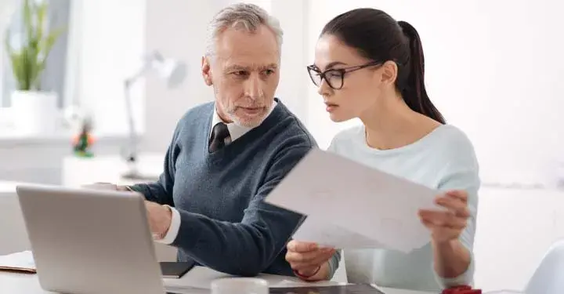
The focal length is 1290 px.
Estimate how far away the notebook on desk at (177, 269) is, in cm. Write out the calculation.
Edge pixels: (159, 264), (195, 264)
Physical size ≈ 6.4 cm
Size in the image = 195 - 159 = 36 px
Depth = focal length * physical size / size in the image = 1290 * 6.4 / 36 = 229.3 cm
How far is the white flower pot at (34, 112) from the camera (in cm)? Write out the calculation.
Edge pixels: (12, 112), (57, 112)
Physical size ≈ 16.0 cm
Size in the image = 57 - 12 = 45 px
Depth = focal length * physical size / size in the image = 1290 * 16.0 / 45 = 458.7 cm
